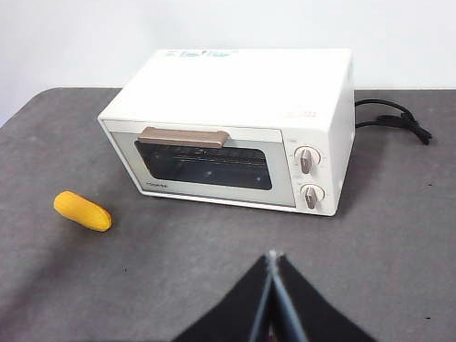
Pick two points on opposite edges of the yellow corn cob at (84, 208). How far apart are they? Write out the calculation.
True size ~ 3.9 cm
Edges: (78, 221), (88, 201)
Size in pixels = sqrt((88 - 78)**2 + (221 - 201)**2) = 22 px
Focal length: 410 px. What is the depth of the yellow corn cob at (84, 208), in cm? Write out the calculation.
Depth = focal length * true size / size in pixels = 410 * 3.9 / 22 = 72.7 cm
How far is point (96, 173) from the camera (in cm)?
86.2
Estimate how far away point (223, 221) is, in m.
0.721
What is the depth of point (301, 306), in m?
0.094
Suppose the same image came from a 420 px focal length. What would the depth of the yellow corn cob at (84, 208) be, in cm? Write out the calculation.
Depth = focal length * true size / size in pixels = 420 * 3.9 / 22 = 74.5 cm
